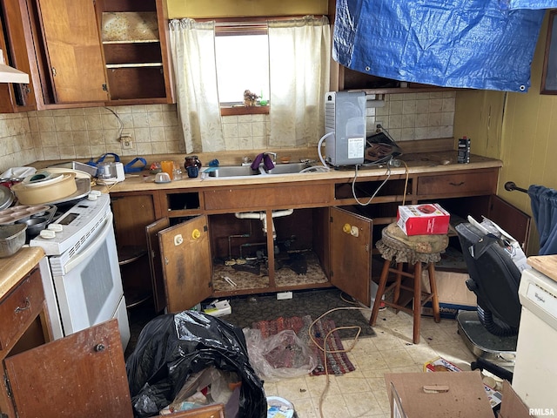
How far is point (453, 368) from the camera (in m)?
1.992
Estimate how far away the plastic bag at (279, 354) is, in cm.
212.3
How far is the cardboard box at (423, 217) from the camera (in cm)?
212.1
